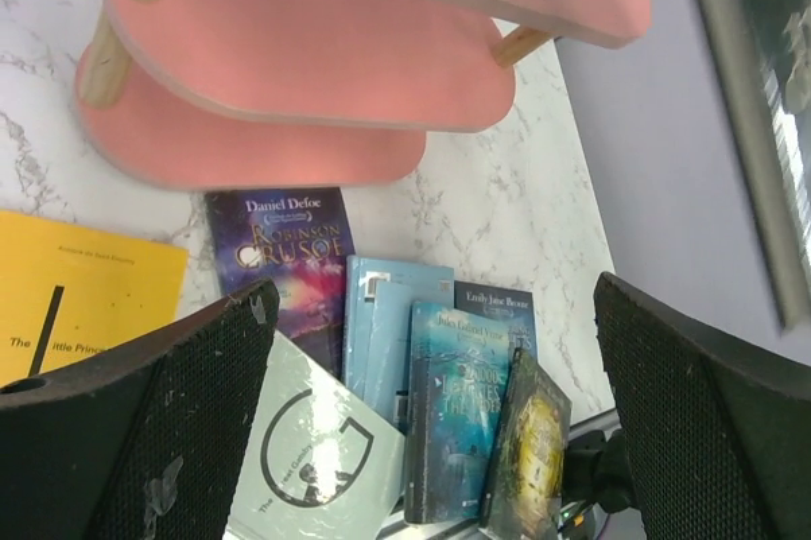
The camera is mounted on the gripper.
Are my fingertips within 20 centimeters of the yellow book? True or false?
false
